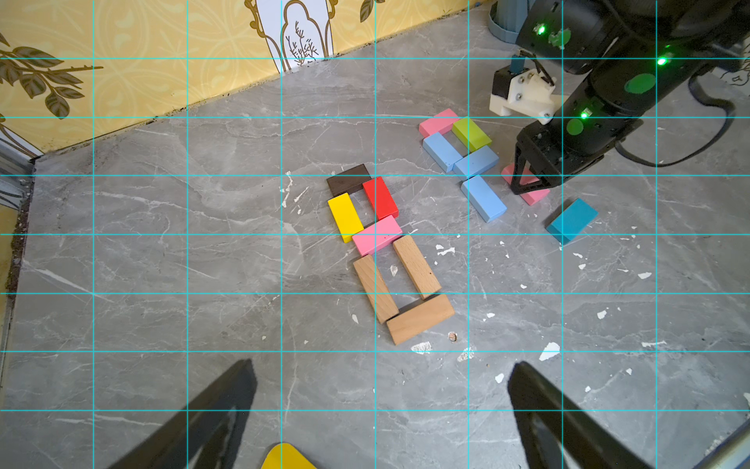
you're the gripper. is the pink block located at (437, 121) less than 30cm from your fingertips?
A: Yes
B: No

B: No

